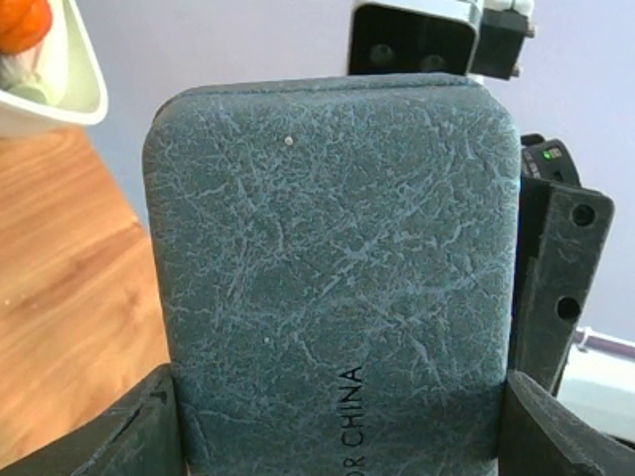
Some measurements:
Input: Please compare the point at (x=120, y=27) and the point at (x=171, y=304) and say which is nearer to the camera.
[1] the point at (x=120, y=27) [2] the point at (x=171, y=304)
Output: [2] the point at (x=171, y=304)
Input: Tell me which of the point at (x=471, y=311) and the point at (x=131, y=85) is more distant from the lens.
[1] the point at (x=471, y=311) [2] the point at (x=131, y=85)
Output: [2] the point at (x=131, y=85)
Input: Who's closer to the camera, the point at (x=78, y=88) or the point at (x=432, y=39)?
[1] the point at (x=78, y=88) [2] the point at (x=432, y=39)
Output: [2] the point at (x=432, y=39)
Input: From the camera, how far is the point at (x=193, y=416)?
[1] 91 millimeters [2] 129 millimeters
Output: [2] 129 millimeters
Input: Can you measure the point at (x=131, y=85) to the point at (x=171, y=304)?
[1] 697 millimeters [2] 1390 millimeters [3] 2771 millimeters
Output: [1] 697 millimeters
